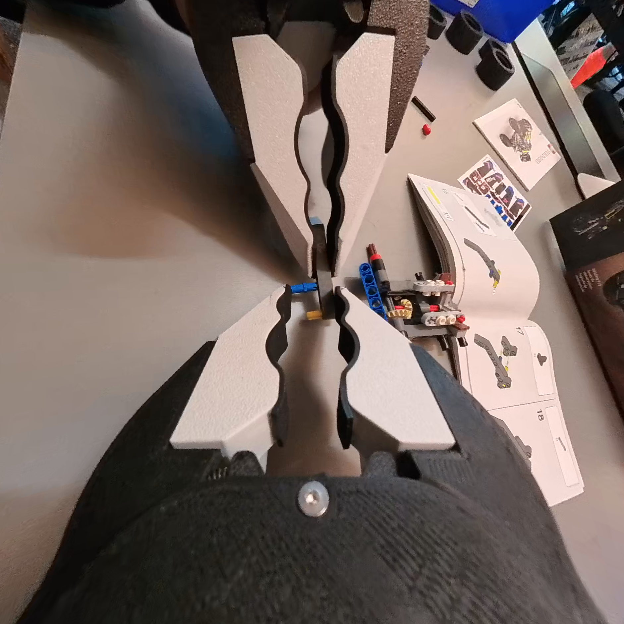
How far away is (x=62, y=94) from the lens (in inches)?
5.64

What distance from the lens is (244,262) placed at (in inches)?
6.08

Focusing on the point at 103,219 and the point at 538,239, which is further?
the point at 538,239

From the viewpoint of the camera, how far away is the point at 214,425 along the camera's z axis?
6.7 cm

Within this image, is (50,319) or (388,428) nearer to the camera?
(388,428)

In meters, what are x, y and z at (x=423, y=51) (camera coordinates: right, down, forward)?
(0.046, -0.107, 0.110)

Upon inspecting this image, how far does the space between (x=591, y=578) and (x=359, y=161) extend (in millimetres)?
303

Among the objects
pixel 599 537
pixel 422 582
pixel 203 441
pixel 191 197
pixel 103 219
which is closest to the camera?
pixel 422 582

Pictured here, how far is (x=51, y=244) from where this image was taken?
12.2 cm

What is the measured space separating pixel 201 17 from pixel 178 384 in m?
0.126

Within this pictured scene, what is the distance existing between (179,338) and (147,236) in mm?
57

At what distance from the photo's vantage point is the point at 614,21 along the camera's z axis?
49.62 inches

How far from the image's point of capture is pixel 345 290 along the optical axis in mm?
125

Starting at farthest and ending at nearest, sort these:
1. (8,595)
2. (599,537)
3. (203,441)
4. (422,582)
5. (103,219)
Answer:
1. (599,537)
2. (103,219)
3. (8,595)
4. (203,441)
5. (422,582)

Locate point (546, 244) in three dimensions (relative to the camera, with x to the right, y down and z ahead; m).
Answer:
(0.257, -0.075, 0.292)

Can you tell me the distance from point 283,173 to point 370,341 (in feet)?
0.277

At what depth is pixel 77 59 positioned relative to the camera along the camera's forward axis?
15.2cm

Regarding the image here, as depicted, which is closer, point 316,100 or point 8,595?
point 8,595

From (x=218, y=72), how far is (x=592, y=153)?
2.041 feet

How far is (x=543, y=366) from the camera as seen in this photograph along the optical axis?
0.711 feet

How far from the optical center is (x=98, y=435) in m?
0.108

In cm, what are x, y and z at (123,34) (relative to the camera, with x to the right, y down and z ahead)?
(-11.8, -17.4, 16.9)

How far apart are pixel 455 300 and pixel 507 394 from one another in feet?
0.265
